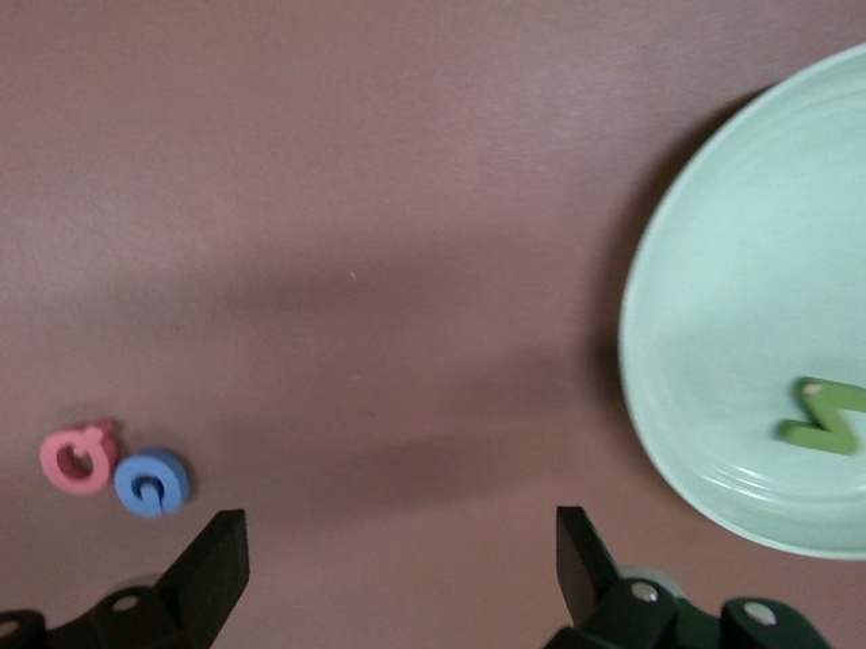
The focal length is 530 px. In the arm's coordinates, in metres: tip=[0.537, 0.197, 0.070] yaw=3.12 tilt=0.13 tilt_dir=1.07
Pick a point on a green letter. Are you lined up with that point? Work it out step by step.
Green letter: pixel (827, 417)
Spot straight below the gripper: (420, 421)
Error right in the picture ≈ 0.174 m
Error up in the picture ≈ 0.007 m
Picture right, in the arm's axes = (cos(yaw), sin(yaw)) = (cos(3.12), sin(3.12)) = (-1.000, 0.022)
Picture up, in the arm's axes = (-sin(yaw), cos(yaw)) = (-0.022, -1.000)
Move = error right · picture right + error up · picture up = 0.174 · (-1.000, 0.022) + 0.007 · (-0.022, -1.000) = (-0.174, -0.003) m
New position = tip + move = (0.537, 0.197) + (-0.174, -0.003) = (0.363, 0.194) m
Length of the move = √((-0.174)² + (-0.003)²) = 0.174 m
Lined up (within 0.02 m)? 0.174 ≥ 0.02, so no
